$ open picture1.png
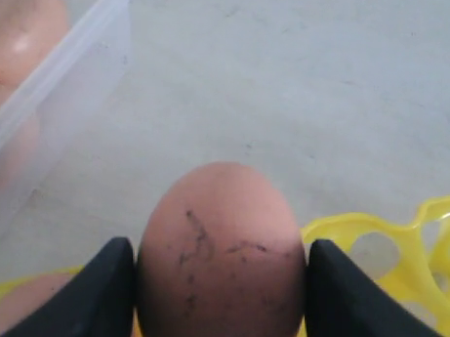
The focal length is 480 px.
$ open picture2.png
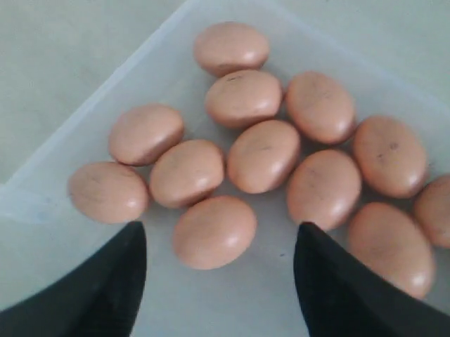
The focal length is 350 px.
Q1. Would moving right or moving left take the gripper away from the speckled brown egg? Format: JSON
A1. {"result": "right"}

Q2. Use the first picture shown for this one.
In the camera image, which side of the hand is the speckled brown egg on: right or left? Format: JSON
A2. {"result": "left"}

